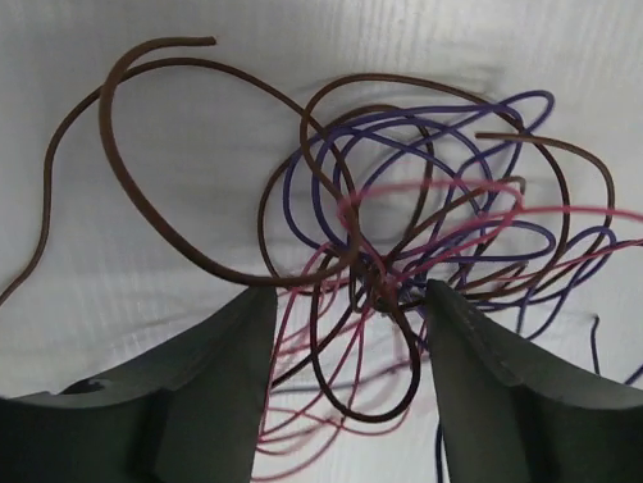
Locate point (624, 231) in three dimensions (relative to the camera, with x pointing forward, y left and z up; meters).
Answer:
(0.179, -0.113, 0.004)

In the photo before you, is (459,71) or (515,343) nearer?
(515,343)

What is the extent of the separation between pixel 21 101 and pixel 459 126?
0.379 ft

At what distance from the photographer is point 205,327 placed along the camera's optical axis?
0.107 metres

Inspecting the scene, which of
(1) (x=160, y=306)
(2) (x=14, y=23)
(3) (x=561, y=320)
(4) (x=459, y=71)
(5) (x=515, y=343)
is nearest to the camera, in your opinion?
(5) (x=515, y=343)

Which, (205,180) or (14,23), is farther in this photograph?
(205,180)

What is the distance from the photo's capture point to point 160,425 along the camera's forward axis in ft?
0.205

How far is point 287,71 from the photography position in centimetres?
13.1

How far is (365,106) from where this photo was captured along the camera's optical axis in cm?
13.9

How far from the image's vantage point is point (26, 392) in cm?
17.2

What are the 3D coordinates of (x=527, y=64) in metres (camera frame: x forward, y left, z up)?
(0.140, -0.059, 0.051)

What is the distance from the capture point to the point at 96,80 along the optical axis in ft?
0.409

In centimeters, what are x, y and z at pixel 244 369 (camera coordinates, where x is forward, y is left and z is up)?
(10.5, 1.6, -2.6)

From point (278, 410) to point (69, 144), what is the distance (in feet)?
0.400

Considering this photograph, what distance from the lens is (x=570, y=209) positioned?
0.168 m

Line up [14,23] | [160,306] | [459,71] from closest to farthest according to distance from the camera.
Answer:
1. [14,23]
2. [459,71]
3. [160,306]

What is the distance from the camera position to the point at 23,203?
138 millimetres

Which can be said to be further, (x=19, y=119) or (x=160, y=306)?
(x=160, y=306)

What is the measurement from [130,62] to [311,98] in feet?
0.150

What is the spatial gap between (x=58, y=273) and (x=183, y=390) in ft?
0.319

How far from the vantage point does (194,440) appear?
0.244 ft

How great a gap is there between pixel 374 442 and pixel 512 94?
0.155 meters

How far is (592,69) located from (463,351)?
0.341 ft
